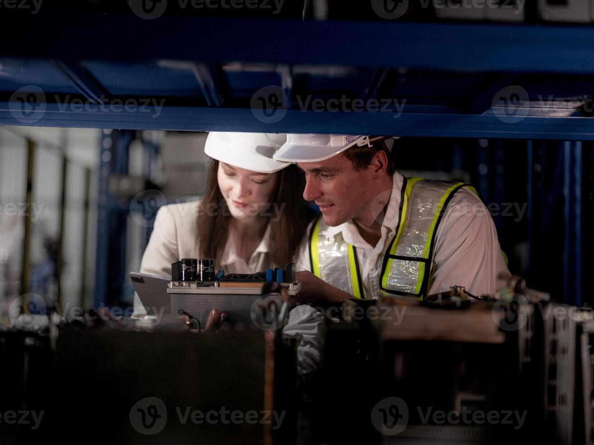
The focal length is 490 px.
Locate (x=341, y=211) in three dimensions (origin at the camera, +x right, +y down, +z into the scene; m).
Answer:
(0.30, -0.07, 3.29)

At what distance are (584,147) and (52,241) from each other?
843 cm

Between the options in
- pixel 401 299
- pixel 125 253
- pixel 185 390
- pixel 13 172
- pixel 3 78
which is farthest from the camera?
pixel 13 172

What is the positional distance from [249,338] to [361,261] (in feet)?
6.59

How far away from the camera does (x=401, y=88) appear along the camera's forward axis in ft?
7.20

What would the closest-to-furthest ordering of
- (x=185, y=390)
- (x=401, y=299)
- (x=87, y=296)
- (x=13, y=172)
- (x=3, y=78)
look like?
(x=185, y=390) < (x=401, y=299) < (x=3, y=78) < (x=13, y=172) < (x=87, y=296)

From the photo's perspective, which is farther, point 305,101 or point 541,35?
point 305,101

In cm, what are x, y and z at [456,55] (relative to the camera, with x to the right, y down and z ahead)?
(47, -50, 145)

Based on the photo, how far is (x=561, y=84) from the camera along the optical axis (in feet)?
6.89

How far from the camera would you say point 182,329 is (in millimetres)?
1607

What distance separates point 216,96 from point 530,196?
3.97 meters

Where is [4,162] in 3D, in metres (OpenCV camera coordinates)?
(-4.16, -0.86, 7.03)

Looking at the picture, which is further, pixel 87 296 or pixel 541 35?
pixel 87 296

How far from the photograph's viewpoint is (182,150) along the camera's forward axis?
558 centimetres

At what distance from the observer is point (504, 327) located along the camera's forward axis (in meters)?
1.54

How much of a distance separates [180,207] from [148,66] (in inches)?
84.5

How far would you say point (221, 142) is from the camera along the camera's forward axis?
11.5 ft

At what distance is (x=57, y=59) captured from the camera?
4.81 ft

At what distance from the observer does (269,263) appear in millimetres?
3814

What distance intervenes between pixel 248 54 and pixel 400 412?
47.8 inches

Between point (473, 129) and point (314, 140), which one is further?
point (314, 140)

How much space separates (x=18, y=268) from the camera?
22.9 feet

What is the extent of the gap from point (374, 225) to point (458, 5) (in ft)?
5.63
